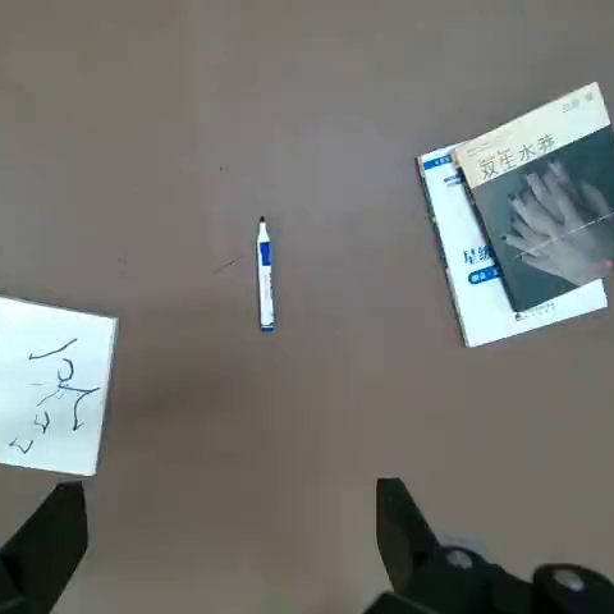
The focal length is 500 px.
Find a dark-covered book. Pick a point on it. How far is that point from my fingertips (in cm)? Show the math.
Where the fingertips would meet: at (235, 482), depth ≈ 15.6 cm
Dark-covered book: at (546, 178), depth ≈ 55.6 cm
Ahead = object depth - fingertip depth = 55.6 - 15.6 = 40.0 cm
Right of the fingertips ≈ 33.0 cm
Down from the fingertips ≈ -20.3 cm
Total distance = √(ahead² + right² + down²) = √(40.0² + 33.0² + (-20.3)²) = 55.7 cm
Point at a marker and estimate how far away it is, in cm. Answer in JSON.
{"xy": [262, 246], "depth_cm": 59.0}
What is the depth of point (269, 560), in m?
0.663
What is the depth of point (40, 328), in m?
0.609
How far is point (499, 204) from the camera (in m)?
0.563
